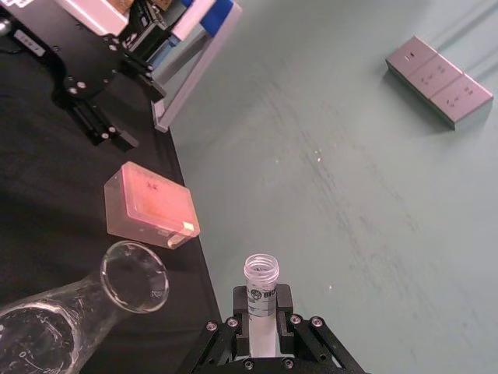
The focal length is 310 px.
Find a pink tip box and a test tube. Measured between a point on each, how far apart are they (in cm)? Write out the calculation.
Pink tip box: pixel (149, 209), depth ≈ 37.6 cm
Test tube: pixel (261, 269), depth ≈ 14.9 cm
Difference in the image plane ≈ 12.8 cm
Depth difference = 37.6 − 14.9 = 22.7 cm
Total distance = √(difference in the image plane² + depth difference²) = √(12.8² + 22.7²) = 26.1 cm
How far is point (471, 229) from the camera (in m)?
0.595
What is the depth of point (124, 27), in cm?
141.0
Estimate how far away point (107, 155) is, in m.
0.450
